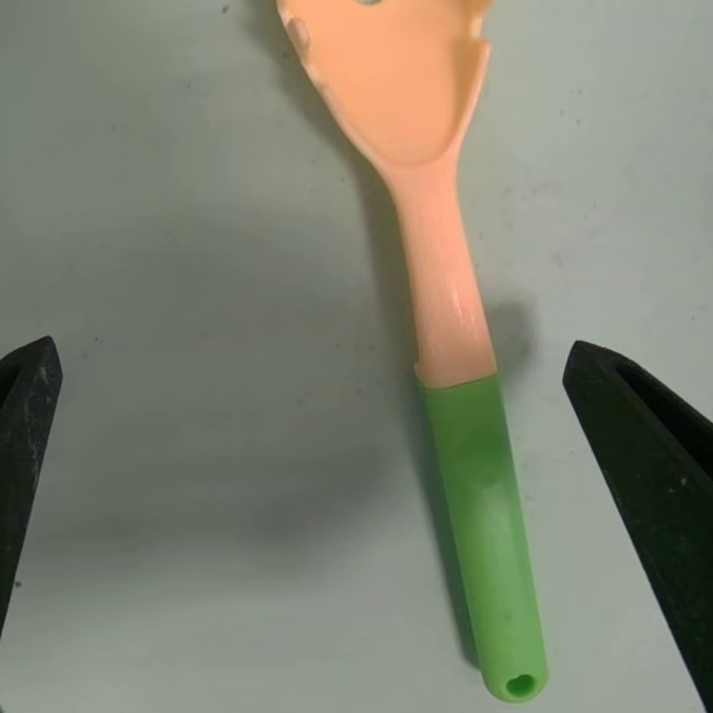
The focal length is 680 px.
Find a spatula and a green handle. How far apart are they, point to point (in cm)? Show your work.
Spatula: pixel (392, 54), depth ~ 11.9 cm
Green handle: pixel (467, 418), depth ~ 13.1 cm
Offset in the image plane ~ 6.7 cm
Depth offset = 13.1 - 11.9 = 1.2 cm
Total distance = sqrt(offset in the image plane**2 + depth offset**2) = sqrt(6.7**2 + 1.2**2) = 6.8 cm
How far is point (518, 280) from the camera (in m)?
0.140
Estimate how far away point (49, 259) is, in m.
0.138
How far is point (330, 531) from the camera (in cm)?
15.1
